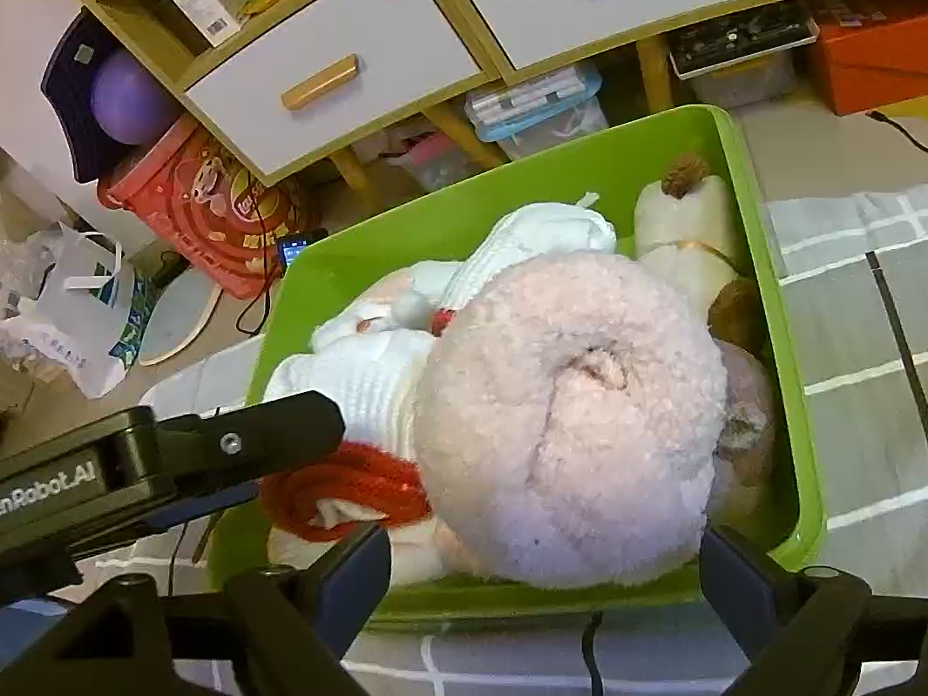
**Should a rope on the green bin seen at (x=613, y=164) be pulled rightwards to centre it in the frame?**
no

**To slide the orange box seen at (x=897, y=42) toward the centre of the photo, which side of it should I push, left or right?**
right

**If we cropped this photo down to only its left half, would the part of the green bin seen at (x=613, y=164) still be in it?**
no

